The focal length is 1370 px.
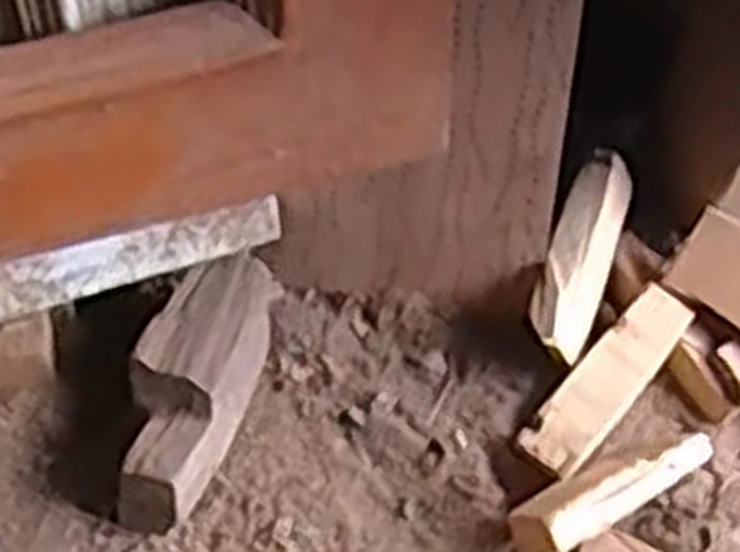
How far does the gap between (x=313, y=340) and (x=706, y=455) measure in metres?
0.236

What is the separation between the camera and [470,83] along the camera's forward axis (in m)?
0.728

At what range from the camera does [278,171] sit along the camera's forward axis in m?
0.674

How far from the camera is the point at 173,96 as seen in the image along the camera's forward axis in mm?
608

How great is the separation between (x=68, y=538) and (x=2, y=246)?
0.191 meters

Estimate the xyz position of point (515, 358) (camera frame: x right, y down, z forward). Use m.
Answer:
(0.085, 0.048, 0.801)

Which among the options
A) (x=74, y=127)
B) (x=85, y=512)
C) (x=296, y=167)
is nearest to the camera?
(x=74, y=127)

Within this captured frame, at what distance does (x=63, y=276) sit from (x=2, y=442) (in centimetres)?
10.7

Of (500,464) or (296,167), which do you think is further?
(500,464)

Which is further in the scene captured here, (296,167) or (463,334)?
(463,334)

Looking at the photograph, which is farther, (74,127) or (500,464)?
(500,464)

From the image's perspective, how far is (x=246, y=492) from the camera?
77.2 centimetres

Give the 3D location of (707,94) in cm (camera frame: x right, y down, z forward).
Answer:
(19.3, -10.4, 77.2)

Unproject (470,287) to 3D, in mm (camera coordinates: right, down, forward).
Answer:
(60, 6, 806)

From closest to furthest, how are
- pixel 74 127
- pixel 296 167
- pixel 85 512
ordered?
pixel 74 127 < pixel 296 167 < pixel 85 512

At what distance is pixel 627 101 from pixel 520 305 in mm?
150

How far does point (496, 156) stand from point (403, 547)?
8.74 inches

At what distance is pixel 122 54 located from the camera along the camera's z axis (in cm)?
59.4

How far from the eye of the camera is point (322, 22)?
61.3 centimetres

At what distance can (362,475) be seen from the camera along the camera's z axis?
77.9 centimetres

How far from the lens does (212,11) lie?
0.602 m

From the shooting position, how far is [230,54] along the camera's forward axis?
606 millimetres

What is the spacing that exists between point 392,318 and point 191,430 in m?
0.149
